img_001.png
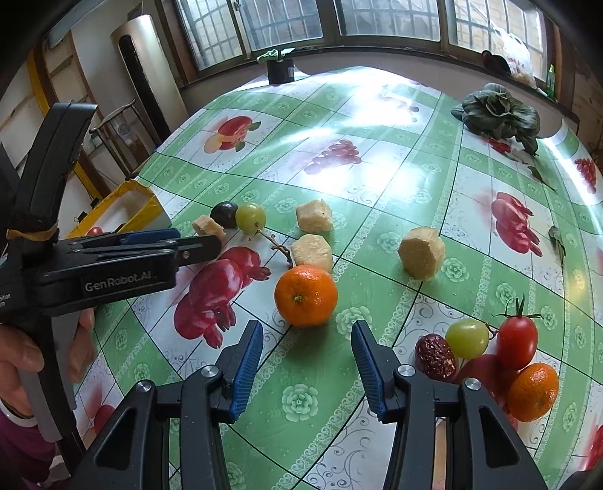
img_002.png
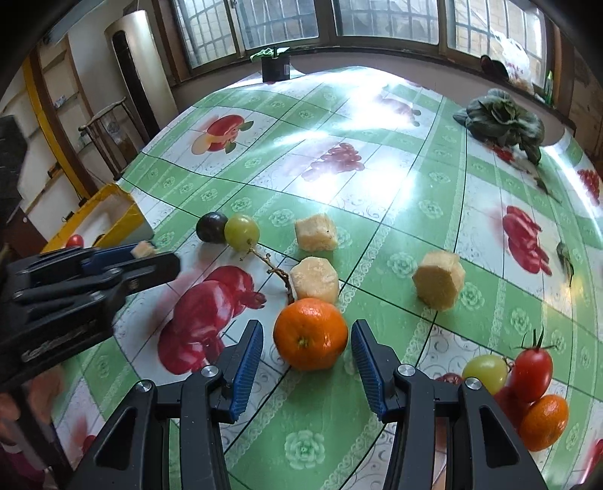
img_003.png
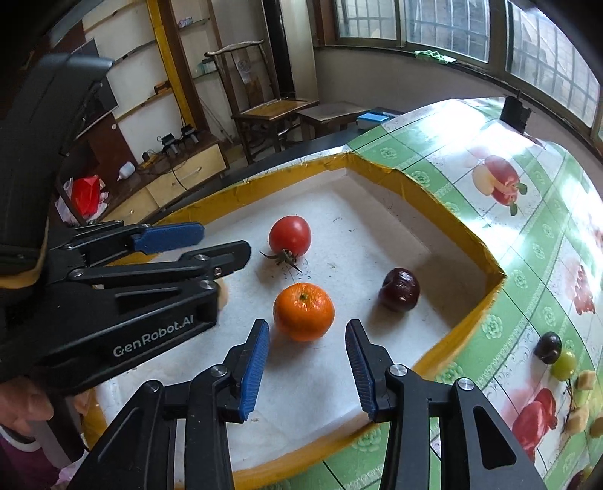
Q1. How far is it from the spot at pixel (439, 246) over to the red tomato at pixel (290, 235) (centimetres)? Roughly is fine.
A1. Approx. 12 cm.

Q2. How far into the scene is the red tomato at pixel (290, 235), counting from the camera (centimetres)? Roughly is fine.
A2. Approx. 16 cm.

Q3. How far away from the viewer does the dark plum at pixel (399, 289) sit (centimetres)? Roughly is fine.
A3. Approx. 14 cm.

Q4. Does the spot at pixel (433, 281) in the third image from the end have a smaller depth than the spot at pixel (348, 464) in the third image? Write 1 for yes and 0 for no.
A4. 0

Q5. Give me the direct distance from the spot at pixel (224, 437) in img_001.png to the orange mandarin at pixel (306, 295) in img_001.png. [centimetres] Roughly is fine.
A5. Approx. 10 cm.

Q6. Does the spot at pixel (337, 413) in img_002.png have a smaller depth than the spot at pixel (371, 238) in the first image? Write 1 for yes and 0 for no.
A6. 1

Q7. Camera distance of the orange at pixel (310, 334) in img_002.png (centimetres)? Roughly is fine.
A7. Approx. 10 cm.

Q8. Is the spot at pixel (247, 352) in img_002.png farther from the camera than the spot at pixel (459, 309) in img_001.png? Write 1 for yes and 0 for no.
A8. 0

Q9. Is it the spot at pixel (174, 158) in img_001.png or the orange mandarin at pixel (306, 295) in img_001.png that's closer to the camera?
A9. The orange mandarin at pixel (306, 295) in img_001.png.

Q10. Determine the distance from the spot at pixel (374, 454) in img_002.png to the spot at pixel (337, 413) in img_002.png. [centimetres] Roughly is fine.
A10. Approx. 3 cm.

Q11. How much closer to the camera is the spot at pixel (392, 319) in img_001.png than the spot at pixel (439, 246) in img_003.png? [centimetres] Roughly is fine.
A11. 3 cm.

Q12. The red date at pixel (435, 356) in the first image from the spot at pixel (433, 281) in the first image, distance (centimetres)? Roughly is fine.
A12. Approx. 6 cm.

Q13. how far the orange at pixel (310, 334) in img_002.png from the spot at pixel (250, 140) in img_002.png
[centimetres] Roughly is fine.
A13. Approx. 28 cm.

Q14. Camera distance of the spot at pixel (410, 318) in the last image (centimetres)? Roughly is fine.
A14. Approx. 15 cm.

